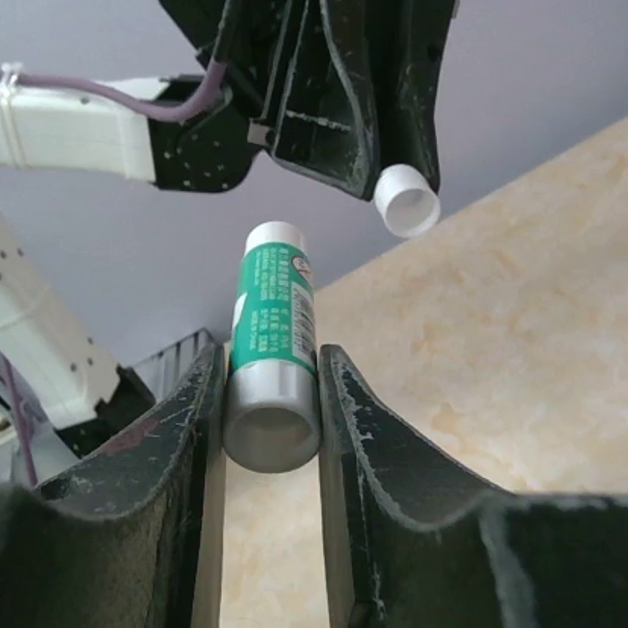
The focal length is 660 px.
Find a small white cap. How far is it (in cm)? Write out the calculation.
Position in the image: (405, 199)
Edge pixels: (388, 169), (422, 231)
Size in pixels = sqrt((422 - 388)**2 + (231 - 169)**2) = 71 px
Actual size ~ 2.6 cm
Distance = focal length * actual size / size in pixels = 660 * 2.6 / 71 = 24.2 cm
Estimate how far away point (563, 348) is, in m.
0.560
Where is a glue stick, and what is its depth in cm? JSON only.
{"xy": [270, 396], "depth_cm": 12.0}
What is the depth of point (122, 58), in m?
0.778
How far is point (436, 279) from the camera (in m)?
0.745
